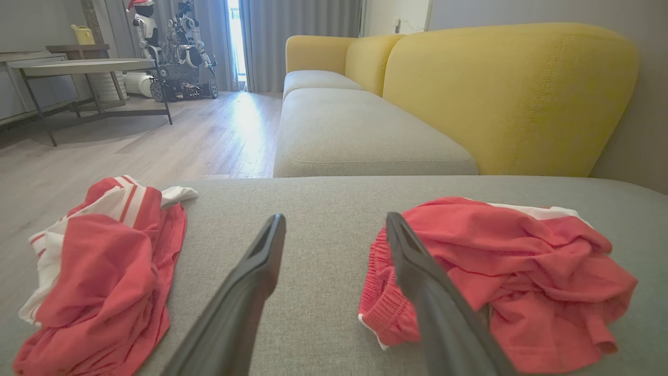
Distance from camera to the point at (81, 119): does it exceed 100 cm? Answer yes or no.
Yes.

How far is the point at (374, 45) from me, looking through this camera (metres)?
~1.742 m.

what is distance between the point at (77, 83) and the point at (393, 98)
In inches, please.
~104.6 in.

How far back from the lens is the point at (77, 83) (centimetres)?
~206.6 cm.

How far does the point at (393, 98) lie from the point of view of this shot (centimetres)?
~142.8 cm.

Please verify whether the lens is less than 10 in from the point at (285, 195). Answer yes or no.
No.

